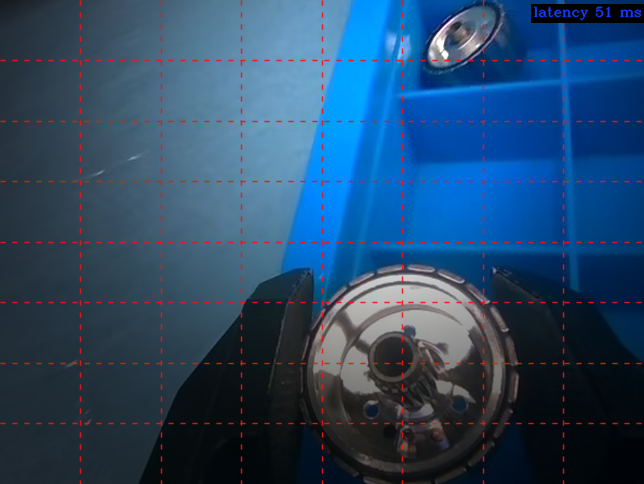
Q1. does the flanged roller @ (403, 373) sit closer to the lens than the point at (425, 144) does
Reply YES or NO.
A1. YES

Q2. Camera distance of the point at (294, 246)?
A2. 128 millimetres

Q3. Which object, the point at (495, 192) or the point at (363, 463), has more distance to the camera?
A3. the point at (495, 192)

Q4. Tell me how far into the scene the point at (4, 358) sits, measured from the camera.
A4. 222 millimetres

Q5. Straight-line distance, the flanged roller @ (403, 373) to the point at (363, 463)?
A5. 16 millimetres

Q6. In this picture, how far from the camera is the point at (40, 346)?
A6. 218 millimetres

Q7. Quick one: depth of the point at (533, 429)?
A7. 84 millimetres

